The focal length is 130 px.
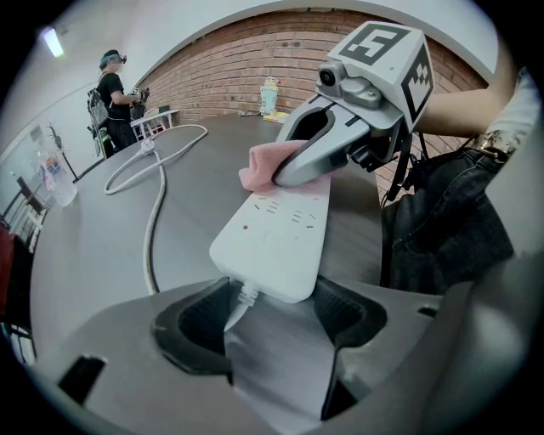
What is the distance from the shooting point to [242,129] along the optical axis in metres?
0.401

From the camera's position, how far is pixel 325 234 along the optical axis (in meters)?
0.148

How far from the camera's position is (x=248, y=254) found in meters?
0.093

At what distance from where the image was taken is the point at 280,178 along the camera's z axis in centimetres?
12.9

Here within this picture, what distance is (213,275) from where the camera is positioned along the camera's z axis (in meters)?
0.105

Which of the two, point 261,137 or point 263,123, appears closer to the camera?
point 261,137

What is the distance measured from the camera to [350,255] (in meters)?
0.132

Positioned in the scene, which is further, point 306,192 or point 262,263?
point 306,192

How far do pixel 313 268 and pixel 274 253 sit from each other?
0.031 meters

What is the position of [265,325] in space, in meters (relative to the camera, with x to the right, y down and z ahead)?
(-0.006, 0.088, 0.084)

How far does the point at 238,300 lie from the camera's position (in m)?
0.093

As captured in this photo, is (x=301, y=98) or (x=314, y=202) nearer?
(x=314, y=202)

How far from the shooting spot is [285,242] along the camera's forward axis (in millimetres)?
103

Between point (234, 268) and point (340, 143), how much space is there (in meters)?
0.128

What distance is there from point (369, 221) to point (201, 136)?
46.7cm

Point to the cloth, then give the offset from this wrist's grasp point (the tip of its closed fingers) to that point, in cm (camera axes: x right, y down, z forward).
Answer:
(259, 170), offset (-2.0, -9.5, 0.4)

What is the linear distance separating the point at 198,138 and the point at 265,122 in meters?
0.338

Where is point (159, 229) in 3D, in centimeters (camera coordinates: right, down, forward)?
(-13.6, 1.7, 12.5)
